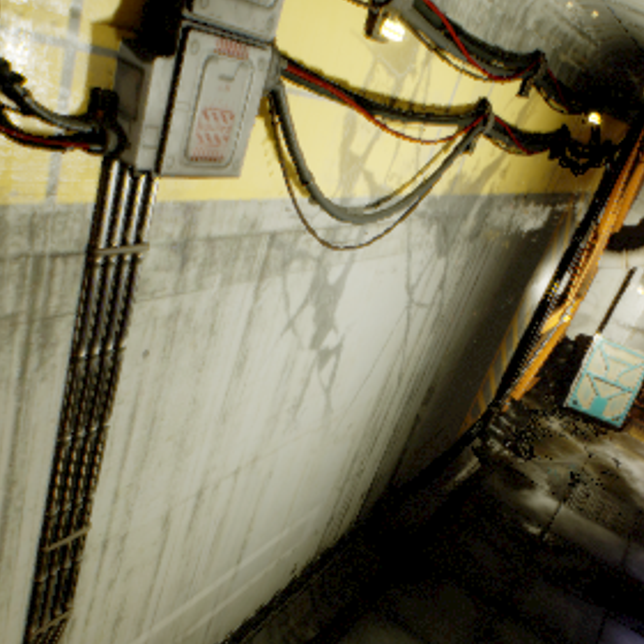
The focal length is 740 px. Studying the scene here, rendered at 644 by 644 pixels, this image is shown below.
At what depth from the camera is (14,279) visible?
119 inches

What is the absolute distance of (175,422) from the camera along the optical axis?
443 centimetres

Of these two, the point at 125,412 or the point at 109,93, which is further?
the point at 125,412

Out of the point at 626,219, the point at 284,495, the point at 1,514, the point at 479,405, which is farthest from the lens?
the point at 626,219

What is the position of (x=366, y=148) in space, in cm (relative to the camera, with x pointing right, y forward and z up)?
(32, 495, 104)

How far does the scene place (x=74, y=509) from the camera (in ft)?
12.8

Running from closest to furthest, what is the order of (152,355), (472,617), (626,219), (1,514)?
1. (1,514)
2. (152,355)
3. (472,617)
4. (626,219)

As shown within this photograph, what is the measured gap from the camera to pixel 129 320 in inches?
143

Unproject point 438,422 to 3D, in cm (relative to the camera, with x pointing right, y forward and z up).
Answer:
(173, 1069, -150)

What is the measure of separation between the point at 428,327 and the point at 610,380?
11.8m

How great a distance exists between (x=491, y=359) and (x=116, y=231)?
9.35m

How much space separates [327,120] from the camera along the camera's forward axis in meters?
4.42

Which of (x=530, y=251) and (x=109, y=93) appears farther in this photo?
(x=530, y=251)

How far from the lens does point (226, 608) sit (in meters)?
6.62

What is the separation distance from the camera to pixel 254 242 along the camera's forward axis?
4.32 m

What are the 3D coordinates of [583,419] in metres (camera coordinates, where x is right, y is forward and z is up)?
(6.72, 18.13, -2.51)

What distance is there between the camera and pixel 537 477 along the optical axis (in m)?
14.4

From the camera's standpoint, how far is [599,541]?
12.8 m

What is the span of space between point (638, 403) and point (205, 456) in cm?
1855

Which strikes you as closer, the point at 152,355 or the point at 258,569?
the point at 152,355

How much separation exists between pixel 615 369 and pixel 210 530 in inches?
591

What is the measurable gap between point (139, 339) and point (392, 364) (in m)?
4.01

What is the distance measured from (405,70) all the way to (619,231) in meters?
15.1
